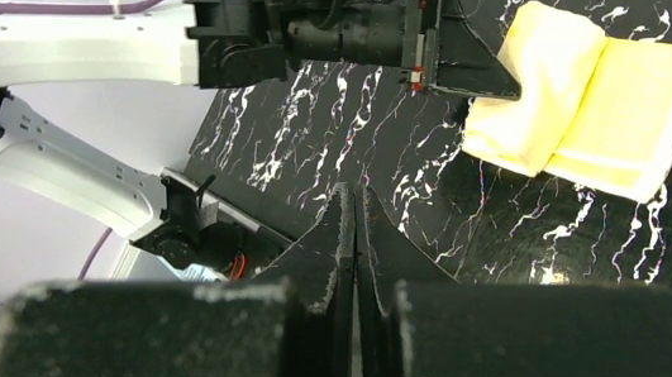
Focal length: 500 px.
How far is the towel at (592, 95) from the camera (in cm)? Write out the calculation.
Actual span ~ 13.3 cm
Opposite edges: (568, 179), (609, 36)
Span in pixels = sqrt((609 - 568)**2 + (179 - 36)**2) = 149 px
Distance from the camera = focal length * actual span / span in pixels = 500 * 13.3 / 149 = 44.6 cm
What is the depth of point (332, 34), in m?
0.431
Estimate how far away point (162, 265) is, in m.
0.786
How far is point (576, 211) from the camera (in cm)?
40.8
